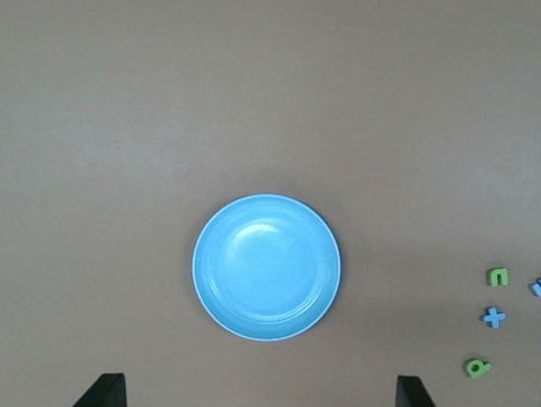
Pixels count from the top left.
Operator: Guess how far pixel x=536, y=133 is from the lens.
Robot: about 0.623 meters
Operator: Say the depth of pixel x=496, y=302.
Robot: about 0.628 meters
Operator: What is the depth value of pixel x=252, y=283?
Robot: about 0.634 meters
